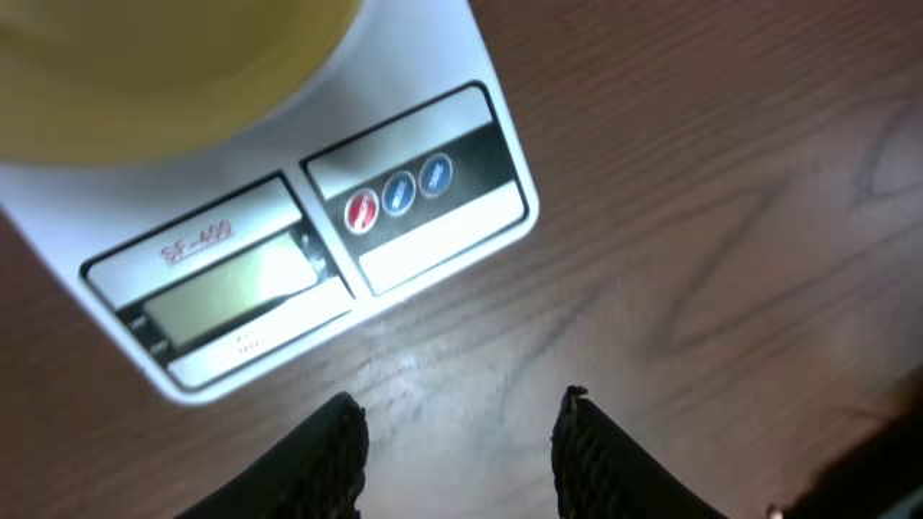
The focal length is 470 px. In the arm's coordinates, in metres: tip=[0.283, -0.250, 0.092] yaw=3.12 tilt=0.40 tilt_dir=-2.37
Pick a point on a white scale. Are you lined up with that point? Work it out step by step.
White scale: at (87, 202)
Going straight down, the gripper lands at: (397, 310)
Offset right in the picture ≈ -0.092 m
Offset up in the picture ≈ 0.042 m
Picture right, in the arm's axes = (cos(yaw), sin(yaw)) = (cos(3.12), sin(3.12)) = (-1.000, 0.022)
Picture up, in the arm's axes = (-sin(yaw), cos(yaw)) = (-0.022, -1.000)
Move = offset right · picture right + offset up · picture up = -0.092 · (-1.000, 0.022) + 0.042 · (-0.022, -1.000) = (0.091, -0.044) m
Target = tip + move = (0.283, -0.250) + (0.091, -0.044) = (0.374, -0.294) m
Distance to move = √(0.091² + (-0.044)²) = 0.101 m
Lined up (within 0.02 m)? 0.101 ≥ 0.02, so no
